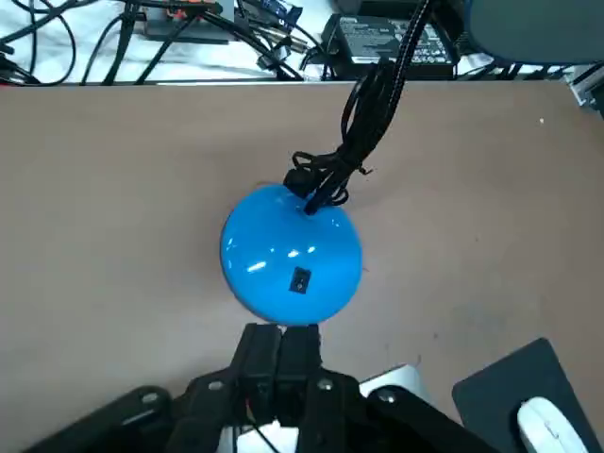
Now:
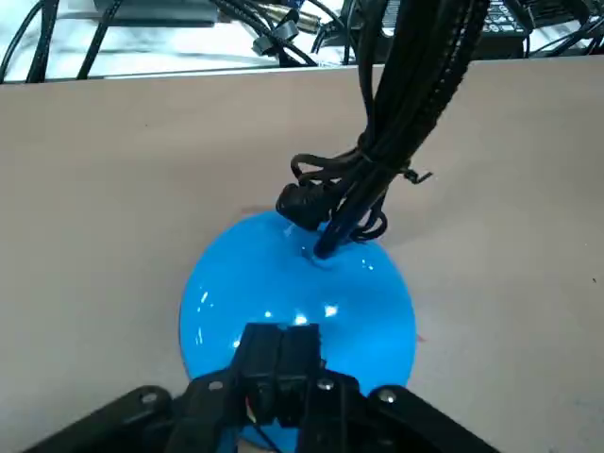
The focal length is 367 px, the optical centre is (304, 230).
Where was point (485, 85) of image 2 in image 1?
[422, 101]
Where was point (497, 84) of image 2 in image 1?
[431, 100]
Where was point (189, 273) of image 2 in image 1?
[223, 222]
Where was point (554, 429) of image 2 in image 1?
[439, 324]
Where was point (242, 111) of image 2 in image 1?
[252, 114]
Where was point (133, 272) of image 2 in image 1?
[189, 219]
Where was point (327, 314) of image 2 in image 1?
[309, 251]
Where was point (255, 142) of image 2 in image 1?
[262, 137]
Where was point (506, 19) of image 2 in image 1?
[440, 52]
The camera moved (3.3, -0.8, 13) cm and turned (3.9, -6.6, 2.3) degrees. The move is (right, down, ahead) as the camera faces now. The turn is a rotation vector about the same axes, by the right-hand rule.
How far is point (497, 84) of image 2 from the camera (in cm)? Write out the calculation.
In image 1: (431, 100)
Lens distortion: small
Without the rotation = (431, 100) rotated by (-3.9, 6.6, -2.3) degrees = (472, 116)
Shift in y = 116 − 84 = 32 px
Pixels from centre = 116 − 230 = -114 px
Depth = (focal length × move down − pixels from centre × move ahead) ÷ shift = (367 × (-0.8) − (-114) × 13) ÷ 32 = (-293.6 − (-1482)) ÷ 32 = 1188.4 ÷ 32 = 37.1 cm
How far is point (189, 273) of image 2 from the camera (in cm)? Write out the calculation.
In image 1: (223, 222)
Lens distortion: small
Without the rotation = (223, 222) rotated by (-3.9, 6.6, -2.3) degrees = (267, 249)
Shift in x = 267 − 189 = 78 px
Pixels from centre = 267 − 304 = -37 px
Depth = (focal length × move right − pixels from centre × move ahead) ÷ shift = (367 × 3.3 − (-37) × 13) ÷ 78 = (1211.1 − (-481)) ÷ 78 = 1692.1 ÷ 78 = 21.7 cm
